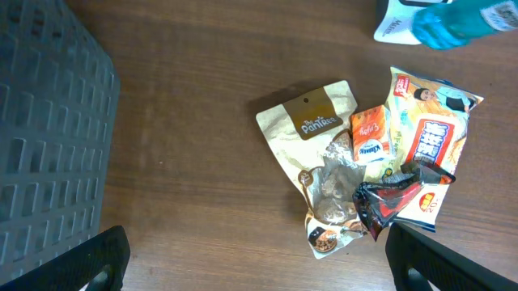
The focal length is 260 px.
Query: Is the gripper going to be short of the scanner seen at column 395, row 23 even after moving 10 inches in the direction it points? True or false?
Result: True.
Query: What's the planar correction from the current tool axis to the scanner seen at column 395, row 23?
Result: Right: 7.8 inches and up: 2.6 inches.
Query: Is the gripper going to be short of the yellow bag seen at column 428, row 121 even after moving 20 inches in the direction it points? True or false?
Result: False.
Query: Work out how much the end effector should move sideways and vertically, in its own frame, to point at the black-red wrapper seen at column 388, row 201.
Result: Right: 6.7 inches and down: 5.7 inches.
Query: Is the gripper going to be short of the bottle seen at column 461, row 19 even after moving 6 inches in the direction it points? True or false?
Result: True.
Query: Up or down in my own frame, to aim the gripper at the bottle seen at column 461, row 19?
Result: Up.
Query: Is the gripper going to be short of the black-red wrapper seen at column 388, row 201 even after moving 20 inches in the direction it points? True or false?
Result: False.
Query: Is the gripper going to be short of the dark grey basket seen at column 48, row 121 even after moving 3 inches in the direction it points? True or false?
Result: True.
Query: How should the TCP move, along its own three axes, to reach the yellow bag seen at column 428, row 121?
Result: Right: 9.1 inches, down: 2.1 inches and forward: 10.4 inches.
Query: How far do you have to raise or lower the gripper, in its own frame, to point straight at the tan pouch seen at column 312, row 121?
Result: Down: 2.4 inches.
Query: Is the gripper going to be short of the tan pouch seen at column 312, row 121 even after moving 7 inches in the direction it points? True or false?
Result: True.
